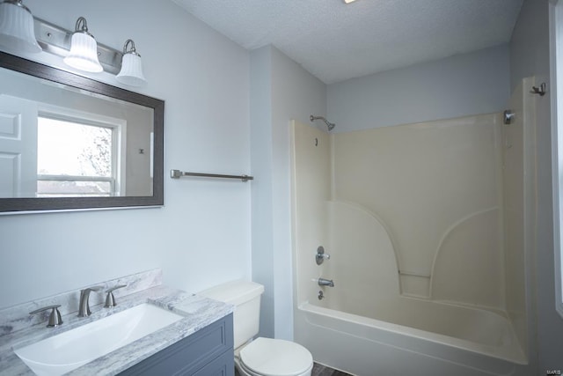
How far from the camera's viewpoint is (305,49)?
7.27ft

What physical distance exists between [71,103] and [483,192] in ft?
9.18

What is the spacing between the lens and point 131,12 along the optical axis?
1423 millimetres

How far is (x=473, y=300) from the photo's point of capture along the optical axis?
222 centimetres

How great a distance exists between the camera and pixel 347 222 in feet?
8.96

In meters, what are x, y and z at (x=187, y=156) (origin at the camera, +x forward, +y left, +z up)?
(1.70, 0.58, 0.20)

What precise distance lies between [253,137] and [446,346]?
6.16 ft

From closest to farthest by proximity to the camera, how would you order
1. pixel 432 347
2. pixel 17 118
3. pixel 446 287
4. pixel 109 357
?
pixel 109 357, pixel 17 118, pixel 432 347, pixel 446 287

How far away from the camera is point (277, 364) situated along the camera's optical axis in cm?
151

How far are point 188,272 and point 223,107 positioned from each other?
113cm

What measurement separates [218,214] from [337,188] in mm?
1454

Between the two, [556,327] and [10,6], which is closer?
[10,6]

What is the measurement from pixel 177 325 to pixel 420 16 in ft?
7.39

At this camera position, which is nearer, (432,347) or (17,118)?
(17,118)

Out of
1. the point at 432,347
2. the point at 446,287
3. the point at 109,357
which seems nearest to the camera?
the point at 109,357

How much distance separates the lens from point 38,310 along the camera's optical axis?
1.02m

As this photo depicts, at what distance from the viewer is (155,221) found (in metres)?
1.51

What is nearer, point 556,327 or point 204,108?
point 556,327

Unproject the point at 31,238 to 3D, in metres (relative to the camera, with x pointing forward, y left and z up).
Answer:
(1.08, 0.98, -0.20)

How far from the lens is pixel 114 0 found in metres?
1.35

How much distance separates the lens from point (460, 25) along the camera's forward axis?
1920 millimetres

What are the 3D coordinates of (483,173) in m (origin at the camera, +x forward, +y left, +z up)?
(2.24, -1.65, 0.12)

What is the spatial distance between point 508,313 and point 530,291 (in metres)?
0.74
